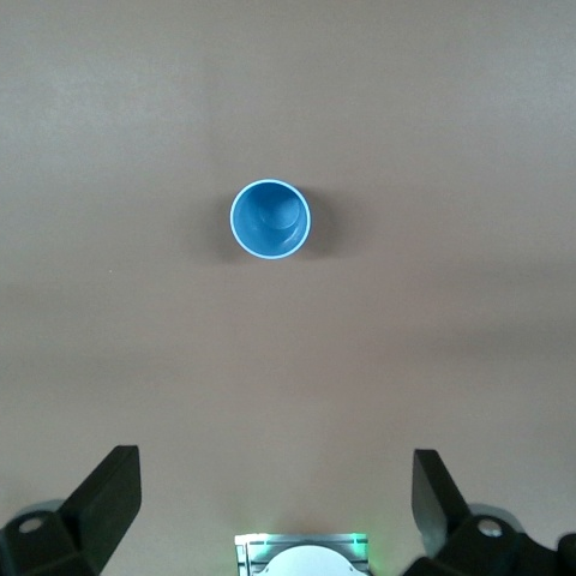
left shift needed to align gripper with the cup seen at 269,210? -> yes
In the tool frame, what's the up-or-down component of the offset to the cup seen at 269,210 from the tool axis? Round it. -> up by 11 centimeters
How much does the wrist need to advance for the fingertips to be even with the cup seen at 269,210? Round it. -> roughly 41 centimeters
